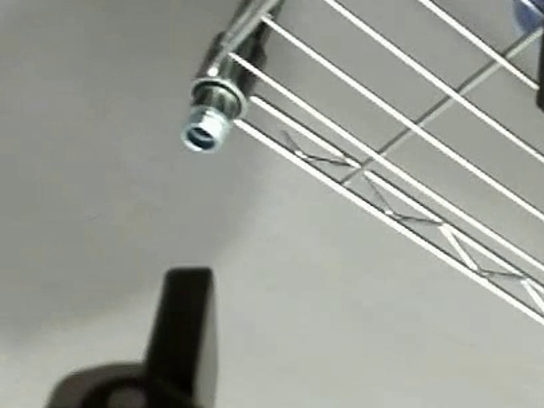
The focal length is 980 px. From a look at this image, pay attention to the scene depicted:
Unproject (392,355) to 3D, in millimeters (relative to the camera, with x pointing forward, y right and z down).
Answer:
(830, 103, 129)

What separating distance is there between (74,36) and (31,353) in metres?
0.301

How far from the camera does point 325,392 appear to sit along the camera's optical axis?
791 mm

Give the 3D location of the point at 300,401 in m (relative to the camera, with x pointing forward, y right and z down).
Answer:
(0.779, 0.023, 0.158)

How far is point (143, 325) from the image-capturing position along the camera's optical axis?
765 millimetres

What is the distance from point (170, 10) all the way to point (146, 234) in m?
0.245

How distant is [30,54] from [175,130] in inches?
5.49

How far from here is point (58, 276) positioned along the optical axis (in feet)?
2.489

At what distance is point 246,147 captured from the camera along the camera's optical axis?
884mm

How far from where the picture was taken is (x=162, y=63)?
0.898 m

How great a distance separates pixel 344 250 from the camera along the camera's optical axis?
0.866 metres

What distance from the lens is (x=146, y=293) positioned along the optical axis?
2.557 feet

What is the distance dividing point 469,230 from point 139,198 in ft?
1.154

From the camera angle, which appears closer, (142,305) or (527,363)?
(142,305)

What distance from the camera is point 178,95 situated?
0.885 meters

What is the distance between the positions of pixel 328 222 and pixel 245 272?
99mm

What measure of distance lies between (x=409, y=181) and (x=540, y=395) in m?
0.451

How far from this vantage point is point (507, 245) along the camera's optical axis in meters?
0.513

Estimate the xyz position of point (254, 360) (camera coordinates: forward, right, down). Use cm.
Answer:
(78.3, -1.4, 12.5)
